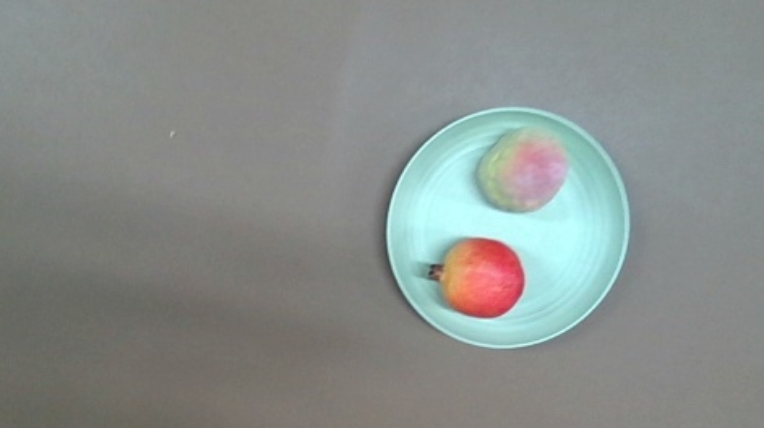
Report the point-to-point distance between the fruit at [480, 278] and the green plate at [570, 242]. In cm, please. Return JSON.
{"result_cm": 11.4}
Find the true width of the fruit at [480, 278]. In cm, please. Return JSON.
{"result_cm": 7.6}
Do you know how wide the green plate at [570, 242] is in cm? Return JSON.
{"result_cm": 23.0}
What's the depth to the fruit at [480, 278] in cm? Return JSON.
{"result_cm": 55.6}
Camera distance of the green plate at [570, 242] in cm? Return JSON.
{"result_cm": 60.7}
